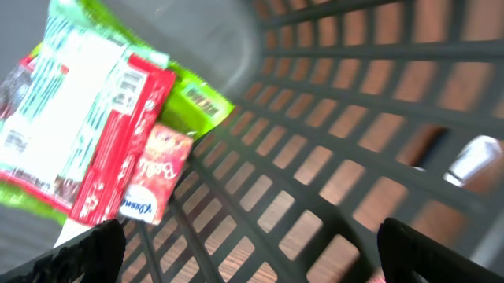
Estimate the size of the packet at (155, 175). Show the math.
Physical span ≈ 7.0 cm
Opposite edges: (137, 218), (174, 131)
Span in pixels = √((174 - 137)² + (218 - 131)²) = 95 px
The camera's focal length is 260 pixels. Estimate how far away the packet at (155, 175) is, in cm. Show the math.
Depth = focal length · physical span / span in pixels = 260 · 7.0 / 95 = 19.2 cm
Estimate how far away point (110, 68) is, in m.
0.17
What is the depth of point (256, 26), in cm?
22.2
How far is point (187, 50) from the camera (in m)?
0.22
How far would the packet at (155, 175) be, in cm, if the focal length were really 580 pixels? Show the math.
Depth = focal length · physical span / span in pixels = 580 · 7.0 / 95 = 42.7 cm
